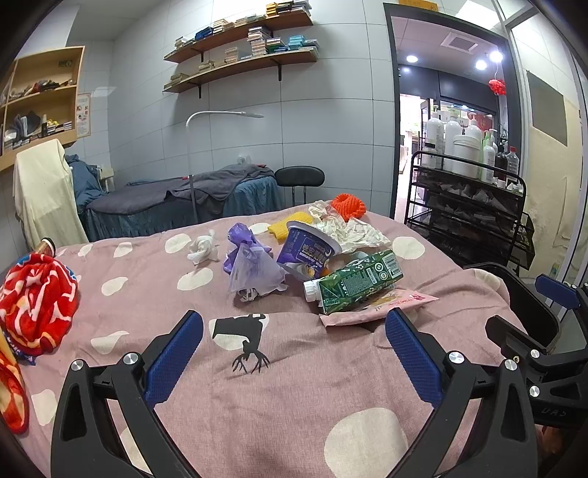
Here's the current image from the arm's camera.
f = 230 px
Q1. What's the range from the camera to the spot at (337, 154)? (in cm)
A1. 132.9 centimetres

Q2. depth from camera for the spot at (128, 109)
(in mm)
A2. 1595 millimetres

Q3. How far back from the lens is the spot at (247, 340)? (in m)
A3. 0.213 metres

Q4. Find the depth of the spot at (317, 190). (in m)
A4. 1.469 metres

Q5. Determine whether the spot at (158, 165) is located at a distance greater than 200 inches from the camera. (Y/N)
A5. N

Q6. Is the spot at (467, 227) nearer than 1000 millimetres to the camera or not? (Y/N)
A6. Y

